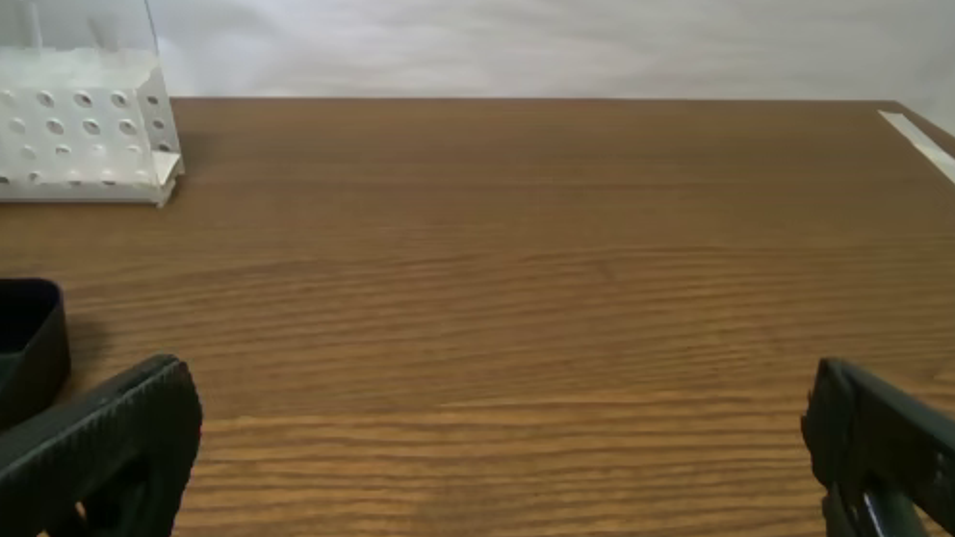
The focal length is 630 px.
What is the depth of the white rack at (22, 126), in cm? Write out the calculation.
True span ≈ 10.0 cm
Edge pixels: (33, 48), (34, 198)
Apparent span = √((34 - 33)² + (198 - 48)²) = 150 px
Depth = focal length · true span / apparent span = 630 · 10.0 / 150 = 42.0 cm
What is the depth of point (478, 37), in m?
0.60
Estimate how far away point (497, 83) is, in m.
0.63
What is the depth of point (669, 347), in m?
0.36
